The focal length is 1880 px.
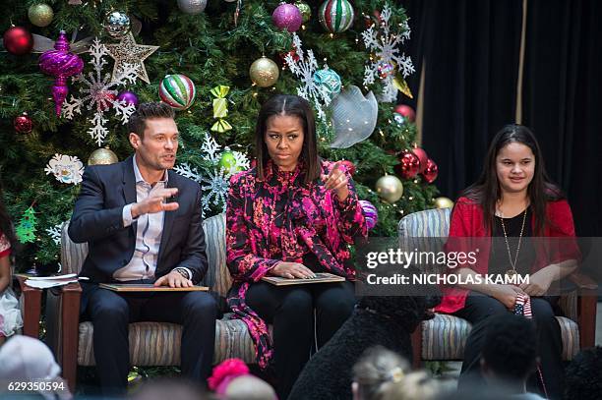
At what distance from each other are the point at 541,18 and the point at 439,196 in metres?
1.54

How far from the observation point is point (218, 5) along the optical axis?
443 inches

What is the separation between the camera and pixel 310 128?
29.8ft

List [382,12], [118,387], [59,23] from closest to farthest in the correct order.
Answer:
[118,387] → [59,23] → [382,12]

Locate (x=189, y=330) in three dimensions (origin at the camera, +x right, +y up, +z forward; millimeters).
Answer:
(-488, -572, 8219)

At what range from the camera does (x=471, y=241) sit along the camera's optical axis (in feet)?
29.9

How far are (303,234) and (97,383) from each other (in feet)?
5.38

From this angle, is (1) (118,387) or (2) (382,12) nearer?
(1) (118,387)

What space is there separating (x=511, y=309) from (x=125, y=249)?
1.80 metres

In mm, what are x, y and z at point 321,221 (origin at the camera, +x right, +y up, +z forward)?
(96, -103, 8984)

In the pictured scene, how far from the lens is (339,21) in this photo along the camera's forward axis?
1110cm

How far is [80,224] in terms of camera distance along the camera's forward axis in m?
8.43

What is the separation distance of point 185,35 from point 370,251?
2.43 meters

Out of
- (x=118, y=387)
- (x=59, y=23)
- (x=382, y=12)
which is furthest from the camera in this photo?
(x=382, y=12)

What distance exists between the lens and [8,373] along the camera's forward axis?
14.1 feet

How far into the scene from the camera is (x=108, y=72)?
34.2 feet

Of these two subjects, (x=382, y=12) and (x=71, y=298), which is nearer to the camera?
(x=71, y=298)

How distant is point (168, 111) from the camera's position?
29.4 feet

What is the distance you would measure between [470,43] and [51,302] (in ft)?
18.2

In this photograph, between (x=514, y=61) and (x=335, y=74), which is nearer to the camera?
(x=335, y=74)

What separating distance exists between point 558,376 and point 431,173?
12.6 feet

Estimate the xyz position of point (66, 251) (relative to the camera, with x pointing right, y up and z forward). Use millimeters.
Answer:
(-1130, -246, 9055)

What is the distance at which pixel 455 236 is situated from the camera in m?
9.16
